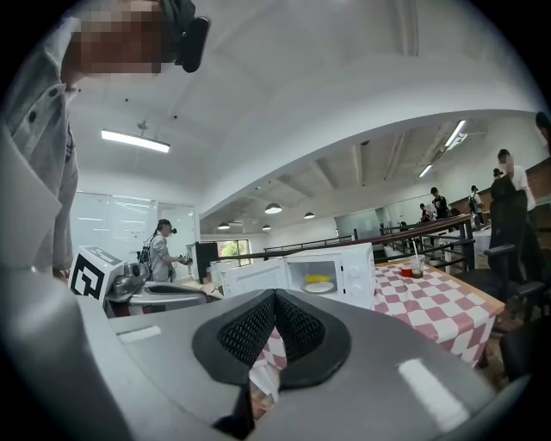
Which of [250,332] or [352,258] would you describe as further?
[352,258]

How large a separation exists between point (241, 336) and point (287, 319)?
0.038m

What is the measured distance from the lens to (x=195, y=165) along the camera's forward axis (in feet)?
10.592

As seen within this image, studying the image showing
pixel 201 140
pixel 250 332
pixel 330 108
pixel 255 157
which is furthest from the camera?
pixel 201 140

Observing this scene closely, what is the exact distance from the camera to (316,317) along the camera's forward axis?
0.213ft

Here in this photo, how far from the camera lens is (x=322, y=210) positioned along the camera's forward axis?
5340mm

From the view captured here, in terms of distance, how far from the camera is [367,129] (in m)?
1.092

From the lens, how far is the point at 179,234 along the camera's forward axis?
2.887m

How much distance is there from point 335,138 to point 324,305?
1.793m

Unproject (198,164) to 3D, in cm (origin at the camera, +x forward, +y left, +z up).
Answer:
(319.7, 218.3, 172.4)

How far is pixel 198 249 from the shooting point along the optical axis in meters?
1.354

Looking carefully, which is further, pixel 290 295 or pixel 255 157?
pixel 255 157

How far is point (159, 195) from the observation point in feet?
8.224

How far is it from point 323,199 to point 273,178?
12.812 ft

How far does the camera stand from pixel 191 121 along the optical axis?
1.924 meters

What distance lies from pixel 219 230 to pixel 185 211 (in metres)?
1.903

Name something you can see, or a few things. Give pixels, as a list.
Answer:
- drink cup (417, 262)

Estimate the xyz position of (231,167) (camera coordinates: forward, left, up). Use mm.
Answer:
(2507, 917, 1190)
